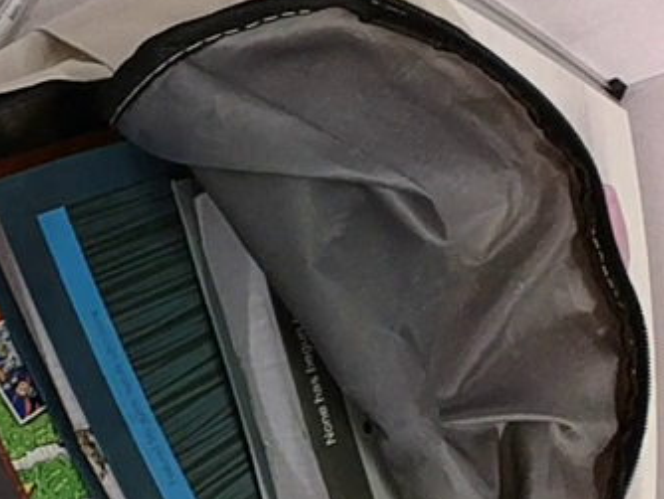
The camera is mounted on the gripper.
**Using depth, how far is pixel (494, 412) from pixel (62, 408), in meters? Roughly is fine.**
Around 0.16 meters.

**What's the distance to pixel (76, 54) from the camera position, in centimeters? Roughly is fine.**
Around 25 centimeters.

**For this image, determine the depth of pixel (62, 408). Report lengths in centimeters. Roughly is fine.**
Around 24 centimeters.

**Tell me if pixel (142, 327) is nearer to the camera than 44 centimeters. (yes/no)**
Yes.

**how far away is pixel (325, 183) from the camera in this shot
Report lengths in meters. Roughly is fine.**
Around 0.21 meters.

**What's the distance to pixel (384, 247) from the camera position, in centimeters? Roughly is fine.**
Around 22 centimeters.

